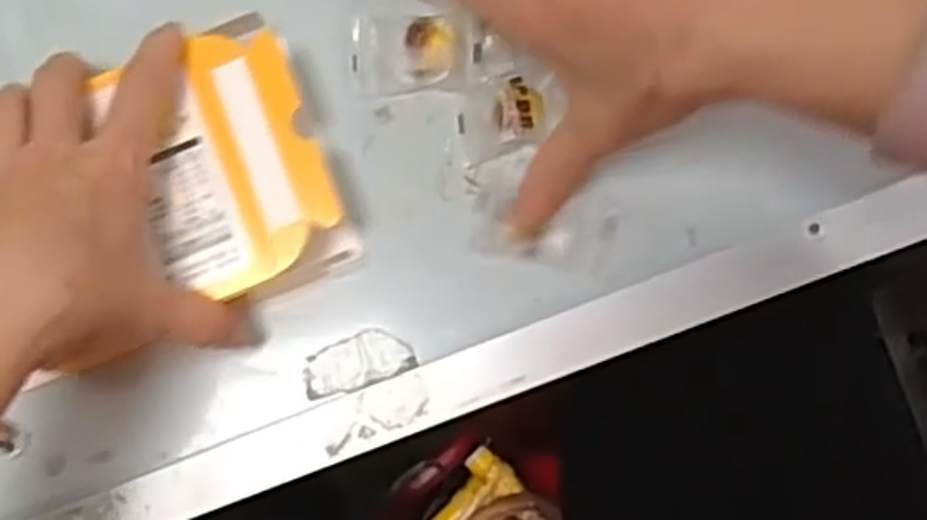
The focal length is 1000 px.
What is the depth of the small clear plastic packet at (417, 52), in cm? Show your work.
Endpoints: (351, 65), (495, 44)
True span ~ 6.0 cm
Span in the image = sqrt((495 - 351)**2 + (65 - 44)**2) = 146 px
Depth = focal length * true span / span in the image = 1000 * 6.0 / 146 = 41.1 cm
